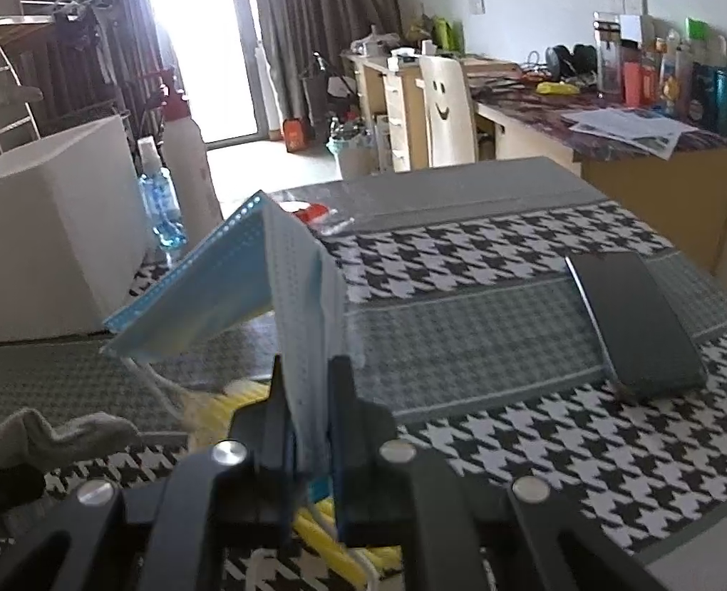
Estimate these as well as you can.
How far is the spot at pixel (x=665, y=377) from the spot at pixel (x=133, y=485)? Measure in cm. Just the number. 33
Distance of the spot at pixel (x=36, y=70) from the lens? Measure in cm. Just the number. 279
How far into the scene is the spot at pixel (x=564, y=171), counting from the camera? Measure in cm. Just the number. 55
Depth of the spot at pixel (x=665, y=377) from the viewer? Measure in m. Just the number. 0.23
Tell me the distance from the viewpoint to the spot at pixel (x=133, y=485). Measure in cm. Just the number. 21
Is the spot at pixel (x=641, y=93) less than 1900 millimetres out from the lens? Yes
